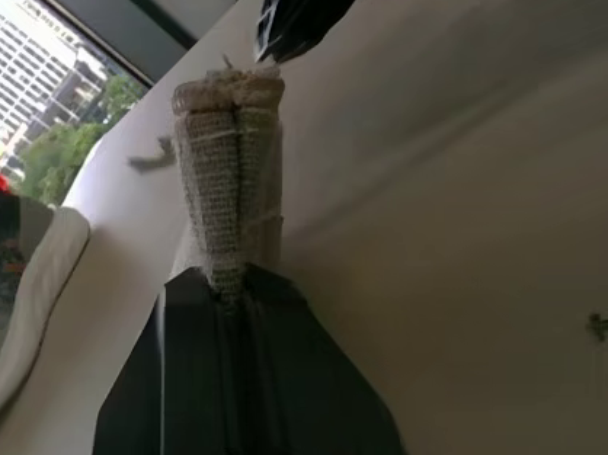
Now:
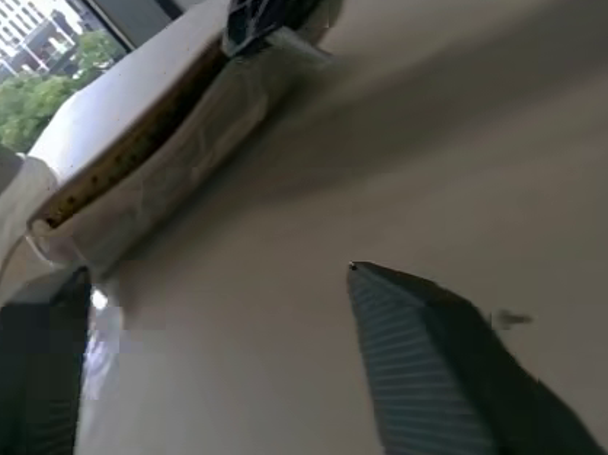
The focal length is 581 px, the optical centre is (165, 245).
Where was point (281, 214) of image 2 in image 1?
[315, 235]
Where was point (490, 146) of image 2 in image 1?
[537, 129]
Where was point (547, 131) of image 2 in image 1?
[602, 103]
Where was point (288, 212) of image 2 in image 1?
[323, 232]
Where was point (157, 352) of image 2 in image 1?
hidden
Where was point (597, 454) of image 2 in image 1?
on the gripper
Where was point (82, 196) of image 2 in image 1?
moved
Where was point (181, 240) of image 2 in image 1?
hidden
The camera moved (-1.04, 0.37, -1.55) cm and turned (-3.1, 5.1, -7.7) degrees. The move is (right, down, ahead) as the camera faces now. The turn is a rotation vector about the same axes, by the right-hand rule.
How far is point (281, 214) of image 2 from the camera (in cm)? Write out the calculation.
Match in image 1: (315, 235)
Lens distortion: small
With the camera's turn undone = (315, 235) rotated by (3.1, -5.1, 7.7) degrees = (263, 220)
Disparity in x = 263 - 281 = -18 px
Pixels from centre = 263 - 165 = 98 px
Depth = (focal length * move right - pixels from centre * move ahead) / disparity = (581 * (-1.04) - 98 * (-1.55)) / (-18) = (-604.24 - (-151.9)) / (-18) = -452.34 / (-18) = 25.1 cm
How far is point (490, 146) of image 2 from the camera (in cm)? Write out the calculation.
Match in image 1: (537, 129)
Lens distortion: small
With the camera's turn undone = (537, 129) rotated by (3.1, -5.1, 7.7) degrees = (485, 149)
Disparity in x = 485 - 490 = -5 px, too small to triangulate
Depth: about 19.6 cm
